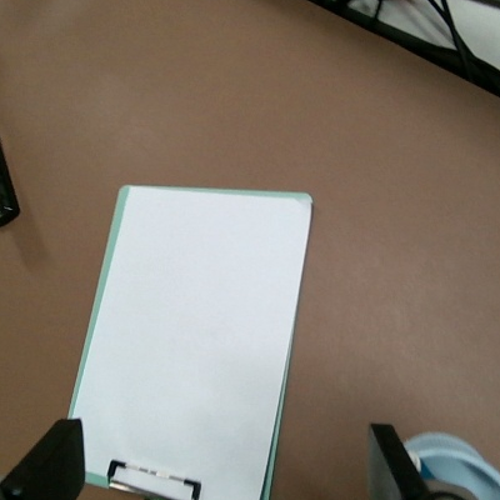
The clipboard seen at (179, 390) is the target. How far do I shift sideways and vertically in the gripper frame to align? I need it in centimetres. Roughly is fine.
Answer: left by 7 and down by 10
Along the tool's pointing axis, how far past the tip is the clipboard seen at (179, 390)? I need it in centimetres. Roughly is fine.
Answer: 29
